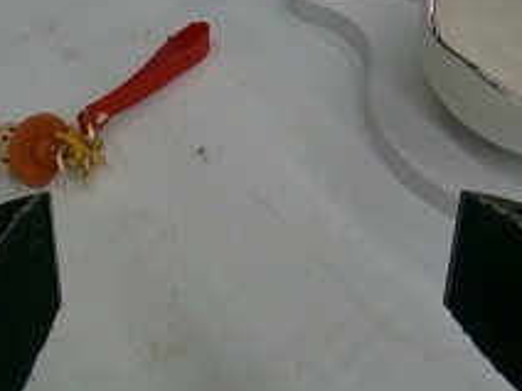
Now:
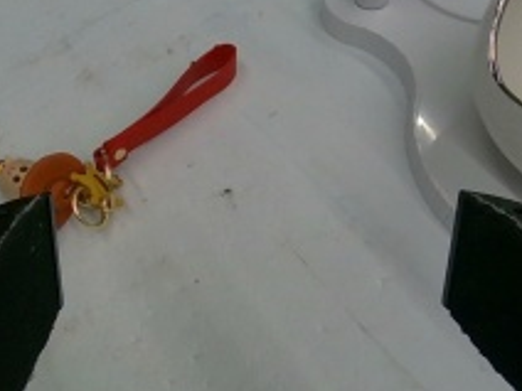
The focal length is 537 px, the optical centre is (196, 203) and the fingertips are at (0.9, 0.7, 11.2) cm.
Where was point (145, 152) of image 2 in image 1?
[125, 118]
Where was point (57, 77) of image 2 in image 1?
[43, 55]
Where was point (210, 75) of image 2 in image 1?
[185, 49]
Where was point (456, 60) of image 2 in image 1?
[407, 33]
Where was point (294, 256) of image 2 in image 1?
[262, 205]
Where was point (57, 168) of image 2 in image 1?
[42, 127]
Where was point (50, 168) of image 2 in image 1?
[35, 127]
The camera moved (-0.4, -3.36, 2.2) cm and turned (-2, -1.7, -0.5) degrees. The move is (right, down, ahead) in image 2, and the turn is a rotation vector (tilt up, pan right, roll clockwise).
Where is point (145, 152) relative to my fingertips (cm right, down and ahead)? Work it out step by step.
In image 1: (125, 118)
Lens distortion: small
Without the rotation = (125, 118) rotated by (2, 1.7, 0.5) degrees = (142, 98)
Disparity in y = 98 - 152 = -54 px
Pixels from centre = 98 - 203 = -105 px
Depth = (focal length * move down - pixels from centre * move ahead) / disparity = (537 * (-3.36) - (-105) * 2.2) / (-54) = (-1804.32 - (-231)) / (-54) = -1573.32 / (-54) = 29.1 cm
Right of the camera = (x - centre x) * depth / focal length = (145 - 196) * 29.1 / 537 = -2.8 cm
Down from the camera = (y - centre y) * depth / focal length = (152 - 203) * 29.1 / 537 = -2.8 cm
Offset = (right, down, depth) - fingertips = (-2.8, -2.8, 29.1) - (0.9, 0.7, 11.2) = (-3.7, -3.5, 17.9) cm
Would closing now pinch that exact spot? no
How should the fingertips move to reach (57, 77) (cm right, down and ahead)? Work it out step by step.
In image 1: (43, 55)
Lens distortion: small
Without the rotation = (43, 55) rotated by (2, 1.7, 0.5) degrees = (60, 35)
Disparity in y = 35 - 77 = -42 px
Pixels from centre = 35 - 203 = -168 px
Depth = (focal length * move down - pixels from centre * move ahead) / disparity = (537 * (-3.36) - (-168) * 2.2) / (-42) = (-1804.32 - (-369.6)) / (-42) = -1434.72 / (-42) = 34.2 cm
Right of the camera = (x - centre x) * depth / focal length = (57 - 196) * 34.2 / 537 = -8.9 cm
Down from the camera = (y - centre y) * depth / focal length = (77 - 203) * 34.2 / 537 = -8.0 cm
Offset = (right, down, depth) - fingertips = (-8.9, -8.0, 34.2) - (0.9, 0.7, 11.2) = (-9.8, -8.7, 23.0) cm
Would closing now pinch that exact spot? no
